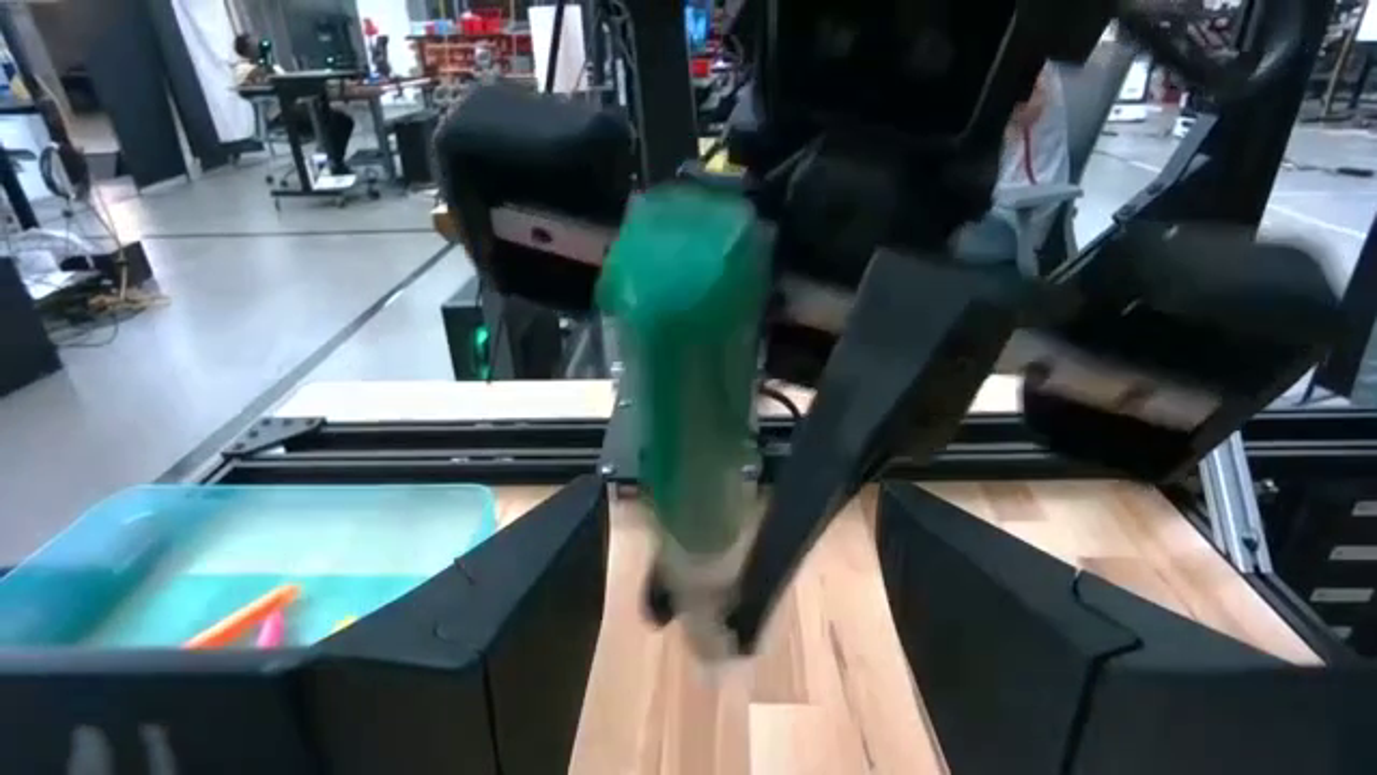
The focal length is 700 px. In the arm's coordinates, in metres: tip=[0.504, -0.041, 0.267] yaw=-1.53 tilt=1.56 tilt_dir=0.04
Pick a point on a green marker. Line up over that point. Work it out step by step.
Green marker: pixel (685, 367)
Spot straight below the gripper: (757, 562)
Gap right in the picture ≈ -0.011 m
Gap up in the picture ≈ -0.001 m
Picture right, in the arm's axes = (cos(yaw), sin(yaw)) = (cos(-1.53), sin(-1.53)) = (0.041, -0.999)
Picture up, in the arm's axes = (-sin(yaw), cos(yaw)) = (0.999, 0.041)
Move = gap right × picture right + gap up × picture up = -0.011 × (0.041, -0.999) + (-0.001) × (0.999, 0.041) = (-0.001, 0.011) m
Target = tip + move = (0.504, -0.041) + (-0.001, 0.011) = (0.503, -0.030) m
Distance to move = √((-0.001)² + 0.011²) = 0.011 m
Lined up before the move (within 0.02 m)? 0.011 < 0.02, so yes
